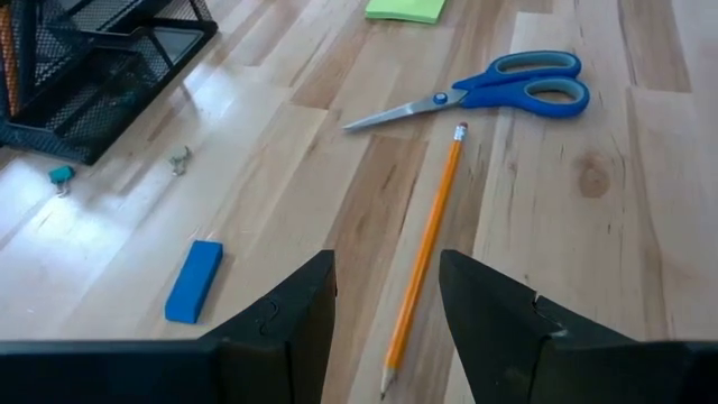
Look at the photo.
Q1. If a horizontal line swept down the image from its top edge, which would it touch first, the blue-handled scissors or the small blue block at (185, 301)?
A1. The blue-handled scissors

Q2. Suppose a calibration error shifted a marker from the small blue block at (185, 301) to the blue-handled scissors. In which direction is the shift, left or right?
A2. Right

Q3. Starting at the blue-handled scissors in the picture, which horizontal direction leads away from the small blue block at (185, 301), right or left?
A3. Right

